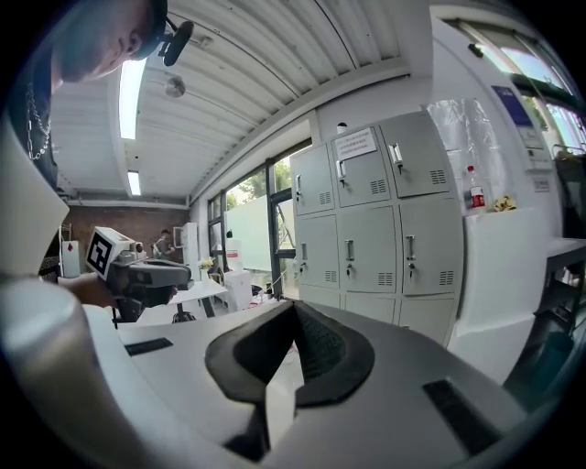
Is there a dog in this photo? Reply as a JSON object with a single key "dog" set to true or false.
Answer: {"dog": false}
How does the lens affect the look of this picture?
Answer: The wide fisheye lens bends straight lines and leaves the corners of the picture black.
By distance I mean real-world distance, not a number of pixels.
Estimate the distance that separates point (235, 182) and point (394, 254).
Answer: 312.0 cm.
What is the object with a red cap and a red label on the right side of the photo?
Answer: It is a plastic drink bottle.
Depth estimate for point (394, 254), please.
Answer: 56.9 cm.
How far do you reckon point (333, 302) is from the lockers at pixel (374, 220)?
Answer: 51.7 cm.
